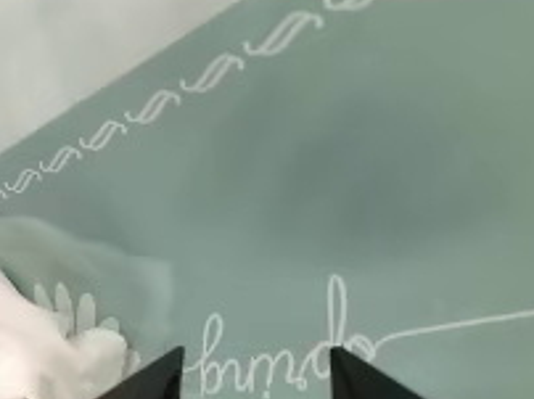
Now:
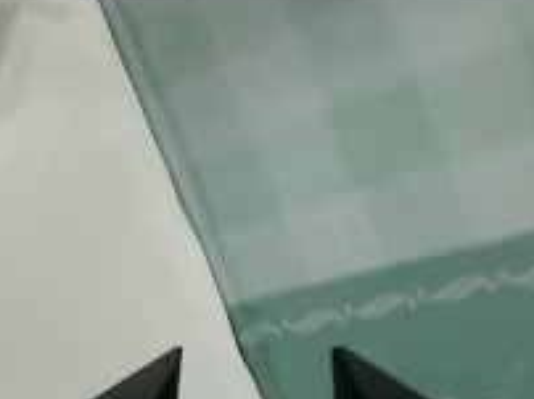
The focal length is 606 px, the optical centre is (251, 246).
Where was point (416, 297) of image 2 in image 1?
out of view
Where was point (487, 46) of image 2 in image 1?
out of view
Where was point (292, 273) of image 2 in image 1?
out of view
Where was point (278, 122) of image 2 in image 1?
out of view
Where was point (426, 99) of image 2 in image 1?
out of view
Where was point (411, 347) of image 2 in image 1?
out of view
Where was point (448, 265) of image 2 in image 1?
out of view
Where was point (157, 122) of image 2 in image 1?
out of view
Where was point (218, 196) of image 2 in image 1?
out of view
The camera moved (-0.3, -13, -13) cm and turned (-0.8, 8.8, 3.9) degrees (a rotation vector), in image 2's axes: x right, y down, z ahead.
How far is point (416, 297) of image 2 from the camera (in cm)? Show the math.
In image 1: out of view, so can't triangulate
Depth by eye ≈ 28.6 cm
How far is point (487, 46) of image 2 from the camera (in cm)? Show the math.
In image 1: out of view, so can't triangulate
Depth by eye ≈ 24.7 cm
